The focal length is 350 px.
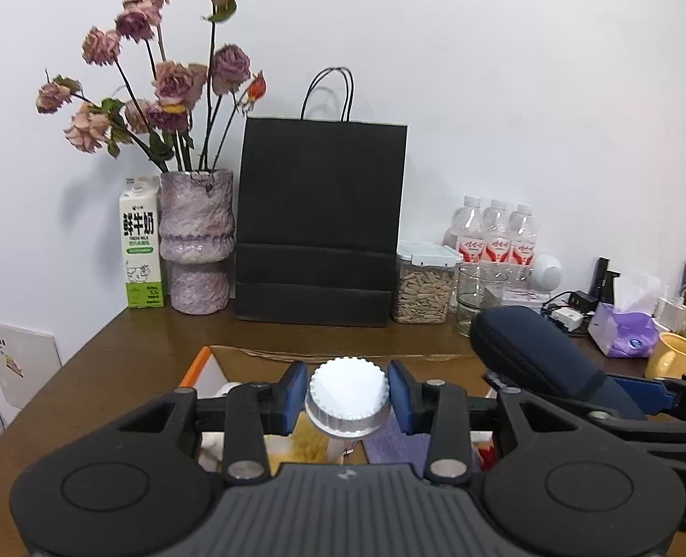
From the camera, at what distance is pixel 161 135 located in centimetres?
47.8

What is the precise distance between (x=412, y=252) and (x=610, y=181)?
1.878ft

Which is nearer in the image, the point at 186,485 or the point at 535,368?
the point at 186,485

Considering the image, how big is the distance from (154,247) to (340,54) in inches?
18.92

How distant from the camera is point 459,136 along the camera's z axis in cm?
59.8

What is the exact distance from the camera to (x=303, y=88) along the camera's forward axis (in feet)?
1.83

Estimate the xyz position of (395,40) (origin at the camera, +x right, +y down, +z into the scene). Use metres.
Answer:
(0.097, -0.451, 0.535)

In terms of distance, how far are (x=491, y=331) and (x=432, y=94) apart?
57.1cm

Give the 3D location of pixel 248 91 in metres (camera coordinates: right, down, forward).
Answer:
(-0.116, -0.228, 0.368)

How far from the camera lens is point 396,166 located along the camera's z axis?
0.50 metres

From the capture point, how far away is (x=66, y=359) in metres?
0.69

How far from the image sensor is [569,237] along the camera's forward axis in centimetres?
66.9

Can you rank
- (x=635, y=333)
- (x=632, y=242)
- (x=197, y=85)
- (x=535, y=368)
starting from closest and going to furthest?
(x=535, y=368) → (x=197, y=85) → (x=635, y=333) → (x=632, y=242)

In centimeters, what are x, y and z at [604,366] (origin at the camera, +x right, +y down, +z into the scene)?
(44.5, 14.8, 45.1)

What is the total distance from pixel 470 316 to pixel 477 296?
3.6 centimetres

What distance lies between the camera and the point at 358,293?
553 millimetres

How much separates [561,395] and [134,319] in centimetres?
59.5

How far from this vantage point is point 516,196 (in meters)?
0.64

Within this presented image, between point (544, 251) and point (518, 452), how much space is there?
74.6cm

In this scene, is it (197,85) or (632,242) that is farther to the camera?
(632,242)

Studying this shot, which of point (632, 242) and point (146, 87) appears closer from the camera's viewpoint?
point (146, 87)

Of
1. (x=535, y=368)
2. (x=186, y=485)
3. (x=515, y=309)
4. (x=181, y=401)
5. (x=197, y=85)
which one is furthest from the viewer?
(x=197, y=85)

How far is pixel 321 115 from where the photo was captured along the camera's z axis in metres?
0.57
